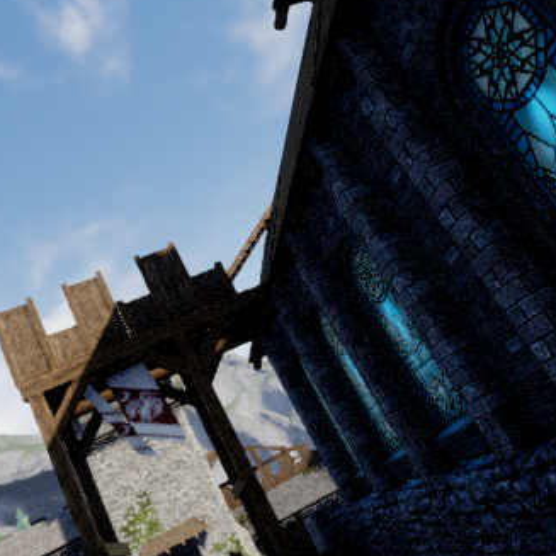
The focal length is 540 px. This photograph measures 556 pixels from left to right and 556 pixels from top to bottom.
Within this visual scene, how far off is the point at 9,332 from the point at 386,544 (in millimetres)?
10895

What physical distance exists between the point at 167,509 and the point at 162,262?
34.4m

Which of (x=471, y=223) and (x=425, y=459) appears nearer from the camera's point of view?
(x=471, y=223)

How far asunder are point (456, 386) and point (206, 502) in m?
40.1

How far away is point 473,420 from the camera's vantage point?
8.61 m

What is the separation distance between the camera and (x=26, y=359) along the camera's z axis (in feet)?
43.6

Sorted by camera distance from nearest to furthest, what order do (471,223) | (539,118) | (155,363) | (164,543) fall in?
(539,118), (471,223), (155,363), (164,543)

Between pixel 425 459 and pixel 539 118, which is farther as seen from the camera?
pixel 425 459

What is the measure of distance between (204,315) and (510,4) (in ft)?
33.8

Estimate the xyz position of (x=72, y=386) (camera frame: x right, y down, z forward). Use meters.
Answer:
(-5.12, 2.74, 13.10)

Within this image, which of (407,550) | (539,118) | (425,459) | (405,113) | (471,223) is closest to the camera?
(539,118)

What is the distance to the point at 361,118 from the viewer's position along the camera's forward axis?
8.70 meters

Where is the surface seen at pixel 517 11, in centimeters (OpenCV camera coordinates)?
(235, -259, 573)

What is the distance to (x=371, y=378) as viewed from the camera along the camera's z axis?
10877mm

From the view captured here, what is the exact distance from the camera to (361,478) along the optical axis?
1452cm

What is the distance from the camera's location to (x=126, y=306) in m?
14.2

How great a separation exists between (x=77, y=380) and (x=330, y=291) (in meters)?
6.69

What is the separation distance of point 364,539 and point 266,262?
340 inches

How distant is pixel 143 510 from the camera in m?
42.4

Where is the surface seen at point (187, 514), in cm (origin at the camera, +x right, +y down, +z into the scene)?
(-747, 1951, 4272)

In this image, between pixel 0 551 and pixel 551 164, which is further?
pixel 0 551

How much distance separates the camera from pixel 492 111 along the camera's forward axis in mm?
6441

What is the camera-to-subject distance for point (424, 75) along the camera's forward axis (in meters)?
7.13
